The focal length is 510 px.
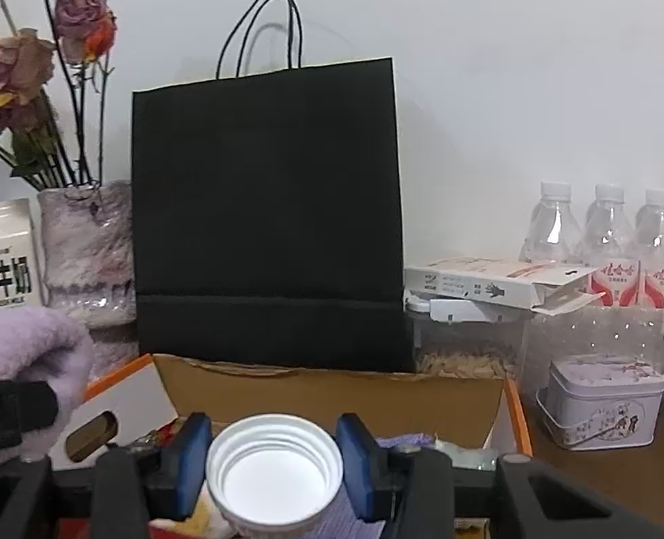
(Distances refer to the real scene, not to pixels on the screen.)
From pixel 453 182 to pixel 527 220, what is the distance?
0.088 metres

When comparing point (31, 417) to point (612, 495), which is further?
point (612, 495)

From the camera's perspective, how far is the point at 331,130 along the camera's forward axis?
0.403 meters

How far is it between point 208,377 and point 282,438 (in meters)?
0.324

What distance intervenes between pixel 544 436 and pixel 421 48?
1.306 feet

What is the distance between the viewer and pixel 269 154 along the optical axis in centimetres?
42.0

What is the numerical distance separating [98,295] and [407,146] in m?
0.348

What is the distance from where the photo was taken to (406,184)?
0.516 meters

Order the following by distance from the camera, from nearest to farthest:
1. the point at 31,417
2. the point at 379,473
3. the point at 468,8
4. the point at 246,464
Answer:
the point at 379,473 → the point at 246,464 → the point at 31,417 → the point at 468,8

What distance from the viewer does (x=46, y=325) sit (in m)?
0.183

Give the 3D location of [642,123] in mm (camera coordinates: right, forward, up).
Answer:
(340, 457, 162)

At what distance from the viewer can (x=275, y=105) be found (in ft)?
1.353

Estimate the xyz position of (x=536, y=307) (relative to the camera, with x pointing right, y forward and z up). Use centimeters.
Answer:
(15.8, 36.6, -2.7)

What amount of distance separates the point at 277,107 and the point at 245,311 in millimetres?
180

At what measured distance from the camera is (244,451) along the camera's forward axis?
0.130 metres

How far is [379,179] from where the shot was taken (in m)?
0.398

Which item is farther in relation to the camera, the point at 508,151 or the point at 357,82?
the point at 508,151

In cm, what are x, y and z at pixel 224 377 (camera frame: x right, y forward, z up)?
(-9.6, 43.7, -9.6)

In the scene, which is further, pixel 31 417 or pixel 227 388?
pixel 227 388

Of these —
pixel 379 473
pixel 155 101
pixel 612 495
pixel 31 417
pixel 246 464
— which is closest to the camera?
pixel 379 473

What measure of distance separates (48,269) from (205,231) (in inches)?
7.19

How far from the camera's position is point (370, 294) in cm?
41.7

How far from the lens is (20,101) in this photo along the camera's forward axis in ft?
1.205
